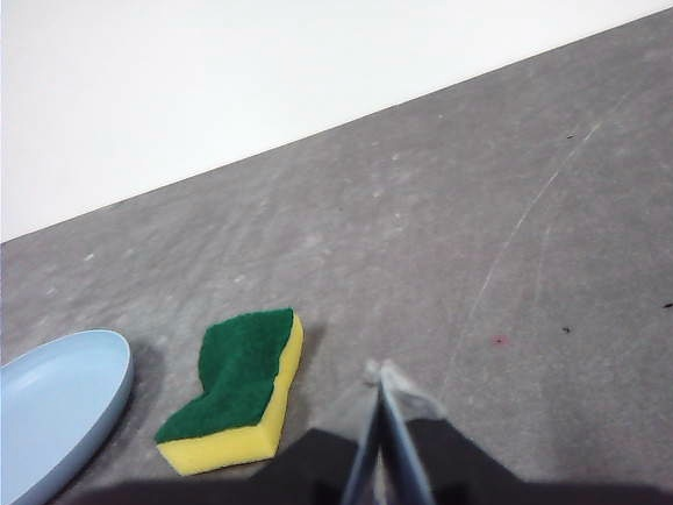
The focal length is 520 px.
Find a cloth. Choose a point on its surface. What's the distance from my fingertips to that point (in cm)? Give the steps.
Where the fingertips would meet: pixel (380, 379), depth ≈ 13.4 cm
Cloth: pixel (238, 390), depth ≈ 29.1 cm
Ahead = object depth - fingertip depth = 29.1 - 13.4 = 15.7 cm
Right of the fingertips ≈ -7.9 cm
Down from the fingertips ≈ 3.7 cm
Straight-line distance = sqrt(ahead^2 + right^2 + down^2) = sqrt(15.7^2 + (-7.9)^2 + 3.7^2) = 18.0 cm
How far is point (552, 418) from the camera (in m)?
0.25
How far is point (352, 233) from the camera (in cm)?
47.1
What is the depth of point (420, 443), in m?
0.09
